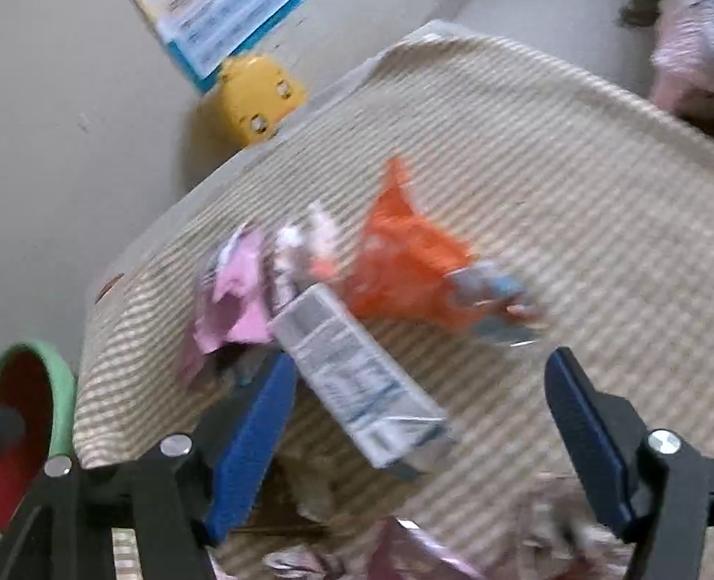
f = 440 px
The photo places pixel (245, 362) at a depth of 254 mm.
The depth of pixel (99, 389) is 326 mm.
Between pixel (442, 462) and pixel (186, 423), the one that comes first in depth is pixel (442, 462).
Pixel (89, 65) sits 519 mm from the camera.
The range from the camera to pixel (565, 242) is 258 mm.
